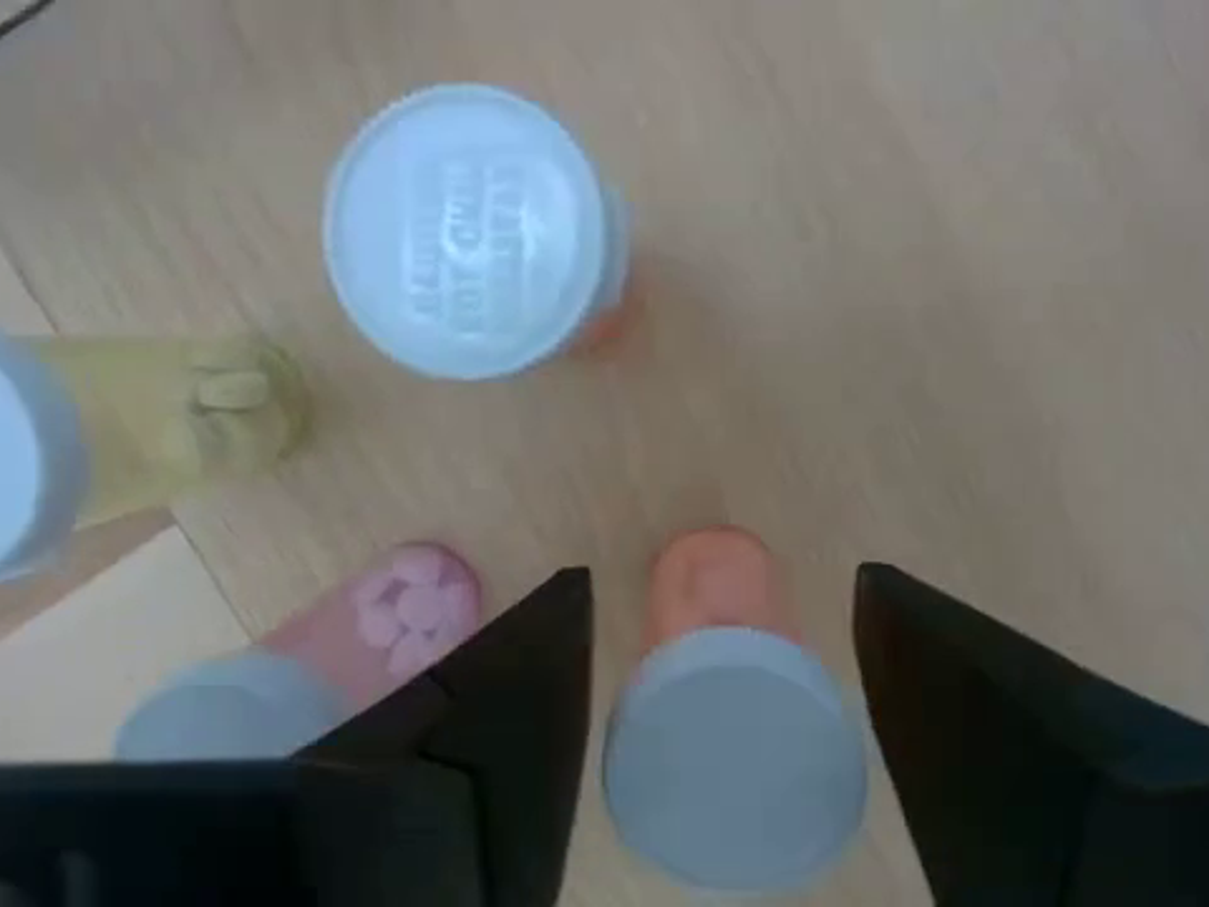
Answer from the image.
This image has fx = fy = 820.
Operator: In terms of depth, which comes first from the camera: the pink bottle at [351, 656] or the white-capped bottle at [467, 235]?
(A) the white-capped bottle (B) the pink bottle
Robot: A
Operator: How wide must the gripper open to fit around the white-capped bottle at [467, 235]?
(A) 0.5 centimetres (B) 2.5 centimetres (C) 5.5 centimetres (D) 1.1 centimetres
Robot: B
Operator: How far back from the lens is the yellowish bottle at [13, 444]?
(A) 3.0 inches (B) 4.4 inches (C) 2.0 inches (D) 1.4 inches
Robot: A
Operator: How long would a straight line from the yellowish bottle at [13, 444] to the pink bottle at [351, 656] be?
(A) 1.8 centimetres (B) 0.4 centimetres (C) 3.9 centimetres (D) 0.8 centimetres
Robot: C
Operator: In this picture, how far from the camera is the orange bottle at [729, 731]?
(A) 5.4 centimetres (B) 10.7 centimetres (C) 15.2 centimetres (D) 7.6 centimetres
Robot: D
